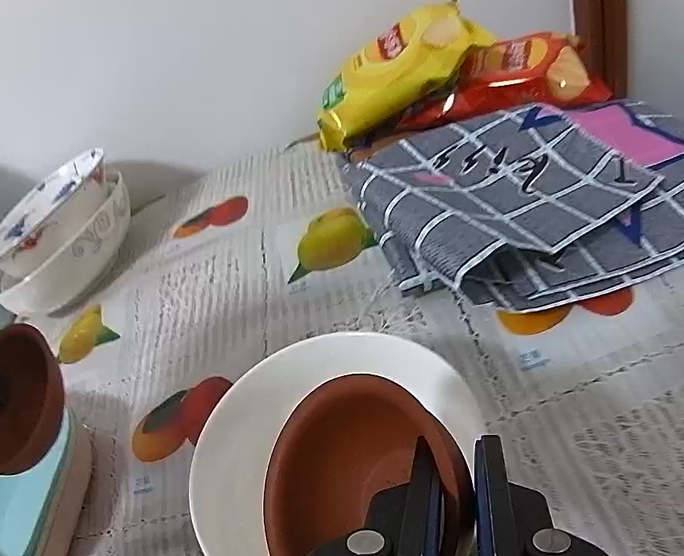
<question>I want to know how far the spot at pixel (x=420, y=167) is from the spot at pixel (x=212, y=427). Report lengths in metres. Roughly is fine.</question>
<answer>0.23</answer>
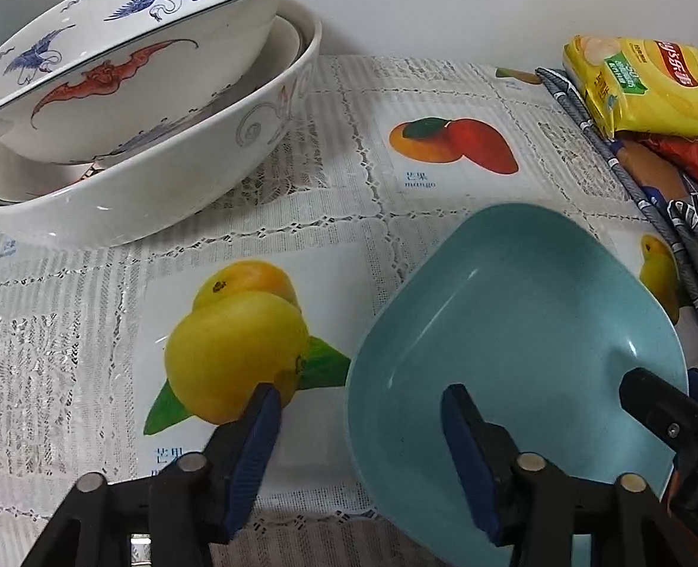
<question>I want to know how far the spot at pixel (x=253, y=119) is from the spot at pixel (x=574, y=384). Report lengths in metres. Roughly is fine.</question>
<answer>0.16</answer>
